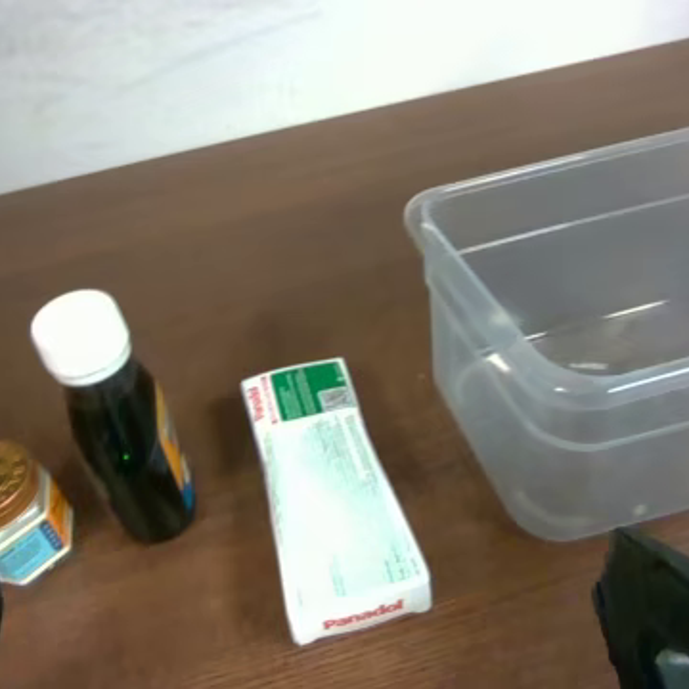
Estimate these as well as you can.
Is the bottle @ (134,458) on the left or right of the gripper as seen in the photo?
Left.
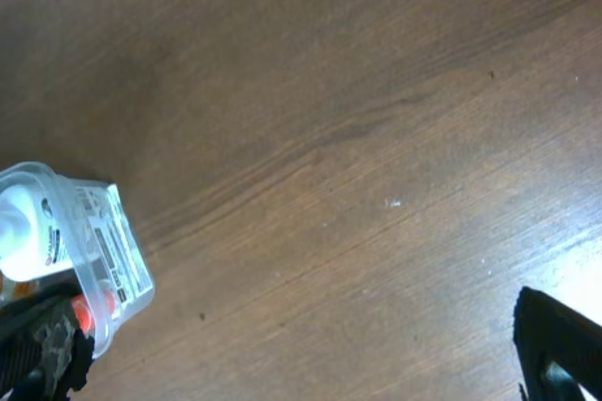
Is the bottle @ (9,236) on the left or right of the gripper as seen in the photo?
Left.
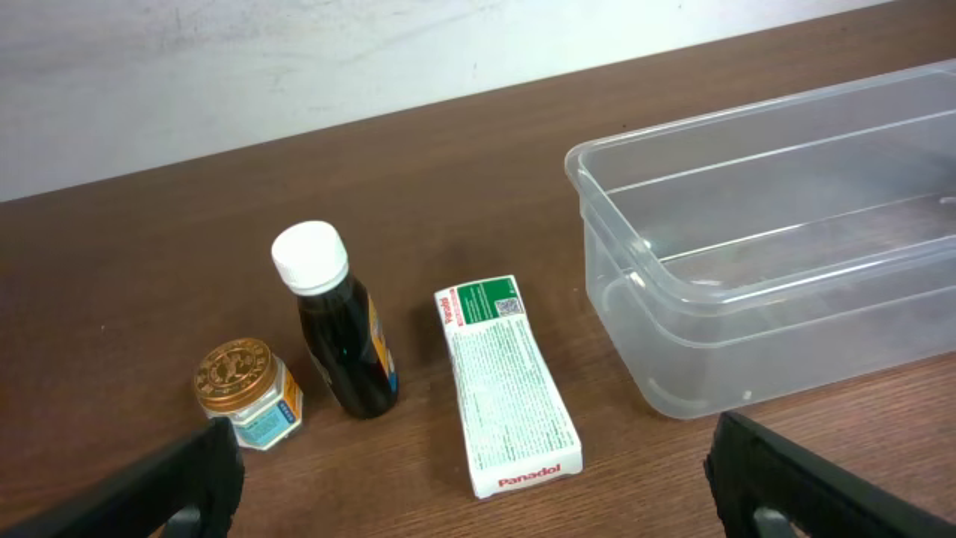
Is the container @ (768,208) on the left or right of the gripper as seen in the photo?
Right.
